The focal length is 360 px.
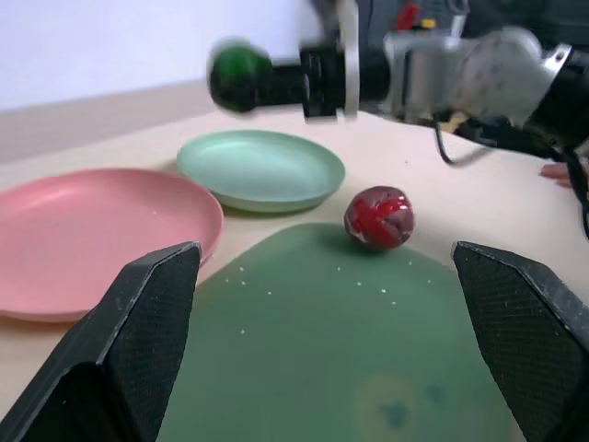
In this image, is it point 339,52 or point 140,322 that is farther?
point 339,52

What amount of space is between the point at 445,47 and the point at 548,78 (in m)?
0.074

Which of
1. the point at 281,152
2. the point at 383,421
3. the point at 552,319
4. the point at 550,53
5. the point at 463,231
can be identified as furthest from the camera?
the point at 281,152

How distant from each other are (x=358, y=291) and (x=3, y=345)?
0.228 metres

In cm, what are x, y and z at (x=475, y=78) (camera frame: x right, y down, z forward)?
(13.5, -10.8, 26.8)

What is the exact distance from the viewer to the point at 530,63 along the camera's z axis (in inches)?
9.90

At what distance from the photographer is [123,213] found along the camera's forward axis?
327mm

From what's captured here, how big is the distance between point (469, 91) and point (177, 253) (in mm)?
271

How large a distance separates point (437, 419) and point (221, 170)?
1.058 feet

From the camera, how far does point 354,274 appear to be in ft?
0.956

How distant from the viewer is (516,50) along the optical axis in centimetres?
25.1

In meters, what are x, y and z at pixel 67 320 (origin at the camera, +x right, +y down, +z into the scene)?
(-0.132, 0.058, 0.209)

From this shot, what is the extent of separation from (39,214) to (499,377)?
352 mm

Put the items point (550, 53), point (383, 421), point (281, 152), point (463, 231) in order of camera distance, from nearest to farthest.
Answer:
point (383, 421)
point (550, 53)
point (463, 231)
point (281, 152)

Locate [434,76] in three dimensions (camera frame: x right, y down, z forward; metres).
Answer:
(0.108, -0.113, 0.278)

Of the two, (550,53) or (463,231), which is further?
(463,231)

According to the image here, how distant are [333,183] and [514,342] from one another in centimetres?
34.6

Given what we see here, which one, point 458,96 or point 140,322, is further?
point 458,96

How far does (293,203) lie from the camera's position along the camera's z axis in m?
0.346

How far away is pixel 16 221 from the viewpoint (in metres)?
0.292

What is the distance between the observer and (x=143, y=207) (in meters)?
0.337

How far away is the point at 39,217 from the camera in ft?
1.002

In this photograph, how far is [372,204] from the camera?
0.968ft
